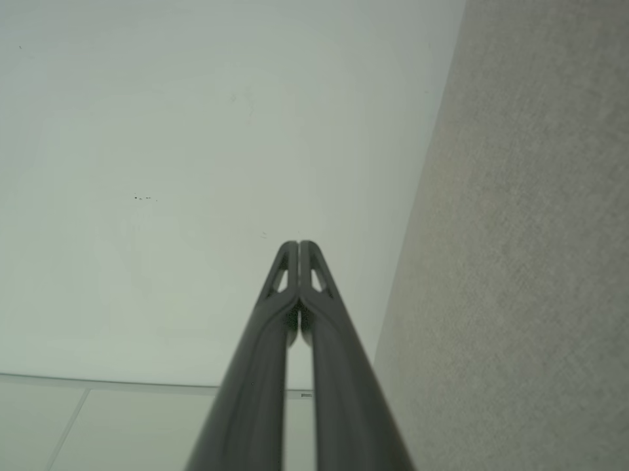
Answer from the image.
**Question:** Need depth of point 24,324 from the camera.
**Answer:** Roughly 0.840 meters

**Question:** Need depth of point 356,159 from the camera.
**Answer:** Roughly 0.596 meters

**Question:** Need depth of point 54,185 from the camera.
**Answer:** Roughly 0.611 meters

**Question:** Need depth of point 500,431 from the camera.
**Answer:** Roughly 0.224 meters

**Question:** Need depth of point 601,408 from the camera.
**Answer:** Roughly 0.152 meters

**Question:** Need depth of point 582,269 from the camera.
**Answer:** Roughly 0.163 meters

